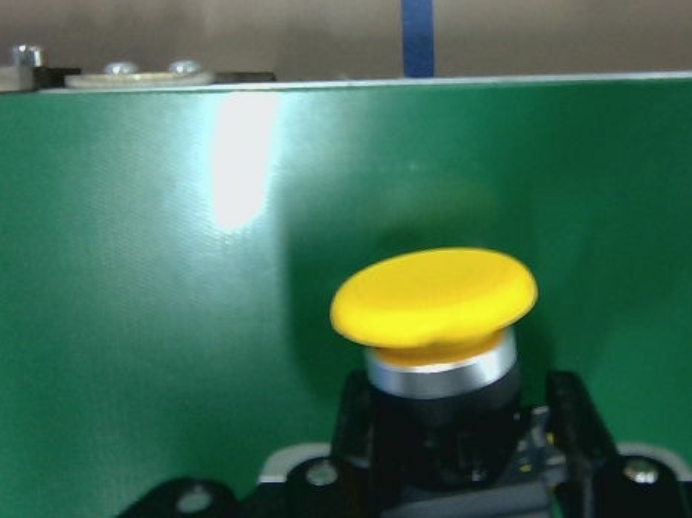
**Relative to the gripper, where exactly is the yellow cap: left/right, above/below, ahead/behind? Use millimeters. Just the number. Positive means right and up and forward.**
-9, 35, -27

